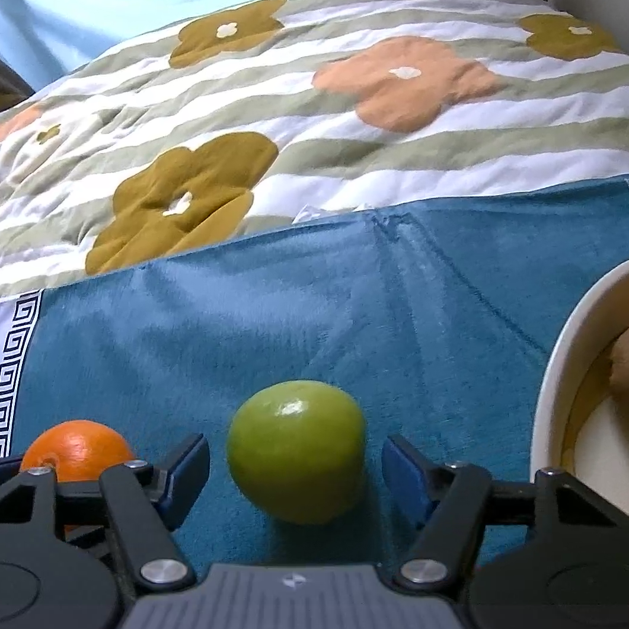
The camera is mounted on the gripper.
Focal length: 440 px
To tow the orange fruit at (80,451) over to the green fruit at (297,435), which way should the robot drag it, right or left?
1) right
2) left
1)
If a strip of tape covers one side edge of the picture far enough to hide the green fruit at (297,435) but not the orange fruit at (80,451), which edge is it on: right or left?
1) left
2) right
2)
